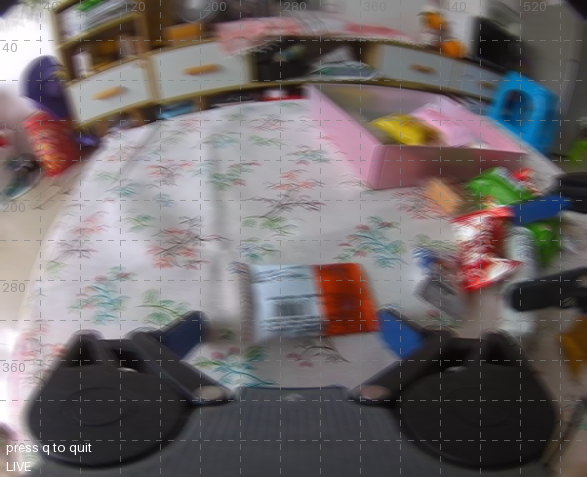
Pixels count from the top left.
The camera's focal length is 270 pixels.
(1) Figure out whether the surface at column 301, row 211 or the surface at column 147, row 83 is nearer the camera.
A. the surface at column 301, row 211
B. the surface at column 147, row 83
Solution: A
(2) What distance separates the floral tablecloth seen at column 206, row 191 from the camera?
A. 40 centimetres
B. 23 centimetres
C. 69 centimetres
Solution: B
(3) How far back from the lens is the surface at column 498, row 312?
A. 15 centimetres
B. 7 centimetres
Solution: A
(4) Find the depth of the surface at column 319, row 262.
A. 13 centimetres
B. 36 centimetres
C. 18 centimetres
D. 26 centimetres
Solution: C
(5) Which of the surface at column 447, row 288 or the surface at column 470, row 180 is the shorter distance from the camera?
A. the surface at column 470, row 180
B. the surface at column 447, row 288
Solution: B
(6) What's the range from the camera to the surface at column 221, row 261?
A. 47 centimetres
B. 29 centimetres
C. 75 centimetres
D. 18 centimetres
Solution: D
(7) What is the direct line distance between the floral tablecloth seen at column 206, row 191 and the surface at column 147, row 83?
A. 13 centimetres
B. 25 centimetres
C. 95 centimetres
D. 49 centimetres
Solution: C
